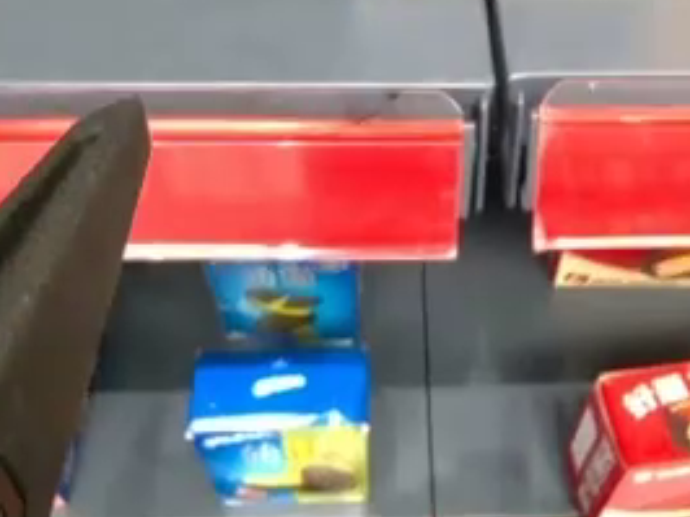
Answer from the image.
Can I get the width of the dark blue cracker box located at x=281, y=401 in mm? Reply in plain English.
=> 94 mm wide.
